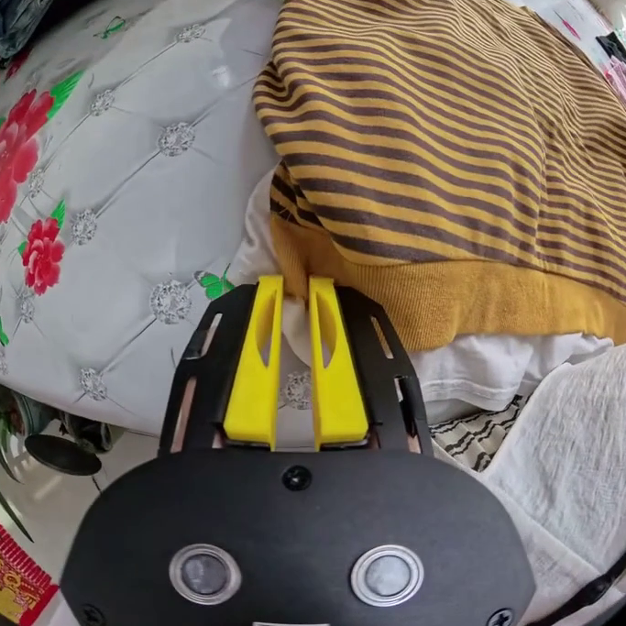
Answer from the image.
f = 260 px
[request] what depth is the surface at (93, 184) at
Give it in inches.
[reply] ~6.8 inches.
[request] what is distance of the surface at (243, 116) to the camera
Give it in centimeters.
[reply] ~17.6 centimeters.
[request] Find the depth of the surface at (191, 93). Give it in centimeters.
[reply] ~16.8 centimeters.
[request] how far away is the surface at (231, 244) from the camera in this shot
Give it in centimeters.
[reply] ~18.9 centimeters.
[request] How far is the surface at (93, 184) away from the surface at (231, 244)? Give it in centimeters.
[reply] ~16.7 centimeters.
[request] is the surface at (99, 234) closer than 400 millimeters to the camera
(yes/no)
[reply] Yes.
